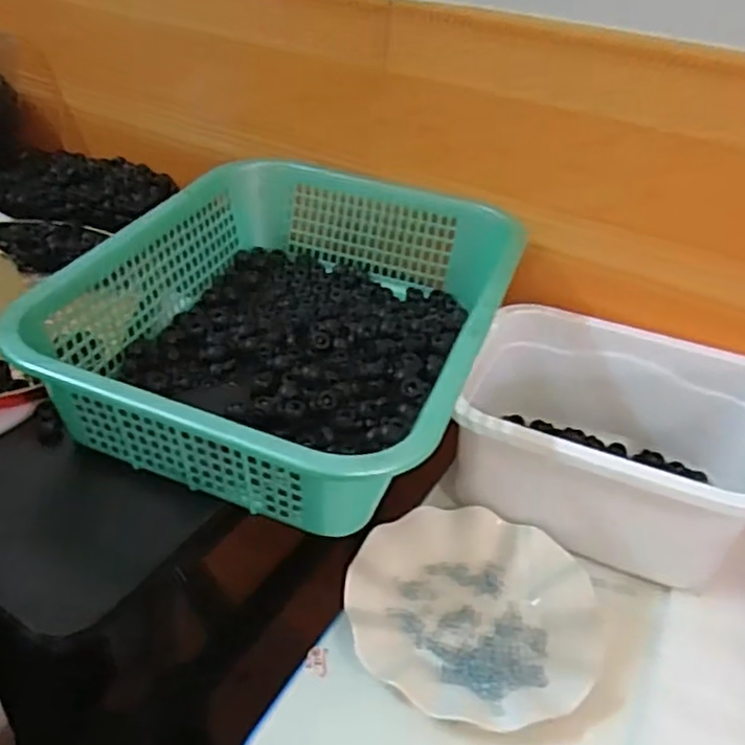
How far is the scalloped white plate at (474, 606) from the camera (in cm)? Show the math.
Endpoints: (348, 619), (600, 619)
True span ≈ 18.8 cm
Span in pixels = 600 - 348 = 252 px
Focal length ≈ 730 px
Depth = focal length × true span / span in pixels = 730 × 18.8 / 252 = 54.5 cm
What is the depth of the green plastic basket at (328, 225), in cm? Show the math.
Endpoints: (21, 297), (431, 457)
True span ≈ 35.6 cm
Span in pixels = √((431 - 21)² + (457 - 297)²) = 440 px
Depth = focal length × true span / span in pixels = 730 × 35.6 / 440 = 59.1 cm
